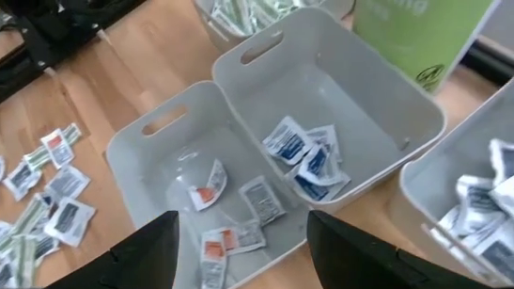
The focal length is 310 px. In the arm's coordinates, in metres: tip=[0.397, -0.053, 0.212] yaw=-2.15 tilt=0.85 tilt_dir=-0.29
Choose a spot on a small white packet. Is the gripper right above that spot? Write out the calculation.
Small white packet: pixel (256, 191)
Where the gripper would land: (298, 279)
Gap right in the picture ≈ -0.035 m
Gap up in the picture ≈ 0.092 m
Picture right, in the arm's axes = (cos(yaw), sin(yaw)) = (cos(-2.15), sin(-2.15)) = (-0.547, -0.837)
Picture up, in the arm's axes = (-sin(yaw), cos(yaw)) = (0.837, -0.547)
Move = gap right × picture right + gap up × picture up = -0.035 × (-0.547, -0.837) + 0.092 × (0.837, -0.547) = (0.096, -0.021) m
Target = tip + move = (0.397, -0.053) + (0.096, -0.021) = (0.493, -0.074) m
Distance to move = √(0.096² + (-0.021)²) = 0.098 m
Lined up (within 0.02 m)? 0.098 ≥ 0.02, so no
